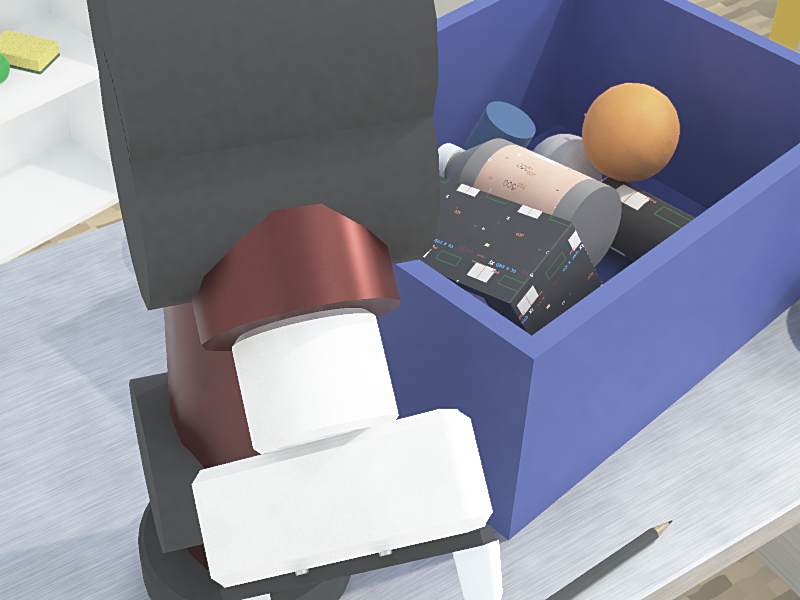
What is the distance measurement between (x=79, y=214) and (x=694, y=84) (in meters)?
1.648

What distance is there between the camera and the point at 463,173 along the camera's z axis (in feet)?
3.249

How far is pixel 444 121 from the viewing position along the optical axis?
1.112 metres

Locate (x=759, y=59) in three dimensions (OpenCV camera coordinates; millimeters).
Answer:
(279, -186, 1049)

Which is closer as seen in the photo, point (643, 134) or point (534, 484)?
point (534, 484)

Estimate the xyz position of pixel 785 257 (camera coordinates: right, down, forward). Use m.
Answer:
(0.287, -0.032, 1.008)

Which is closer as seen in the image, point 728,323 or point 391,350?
point 391,350

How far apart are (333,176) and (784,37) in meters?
2.231

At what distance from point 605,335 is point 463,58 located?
1.102ft

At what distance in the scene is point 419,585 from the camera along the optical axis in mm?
869

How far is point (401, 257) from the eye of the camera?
542 mm

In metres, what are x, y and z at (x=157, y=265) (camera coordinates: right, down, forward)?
(-0.088, -0.013, 0.491)

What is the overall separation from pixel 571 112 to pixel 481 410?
18.11 inches

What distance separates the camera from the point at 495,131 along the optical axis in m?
1.032

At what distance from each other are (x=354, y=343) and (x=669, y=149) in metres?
0.620

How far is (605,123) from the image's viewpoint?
1053 mm

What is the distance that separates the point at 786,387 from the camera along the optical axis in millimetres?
1011

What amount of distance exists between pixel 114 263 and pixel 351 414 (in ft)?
2.079

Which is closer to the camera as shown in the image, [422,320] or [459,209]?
[422,320]

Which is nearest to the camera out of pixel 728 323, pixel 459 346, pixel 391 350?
pixel 459 346

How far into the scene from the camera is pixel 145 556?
838 millimetres

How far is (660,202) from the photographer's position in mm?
1072

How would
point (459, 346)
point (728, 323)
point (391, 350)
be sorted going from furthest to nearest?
point (728, 323) → point (391, 350) → point (459, 346)
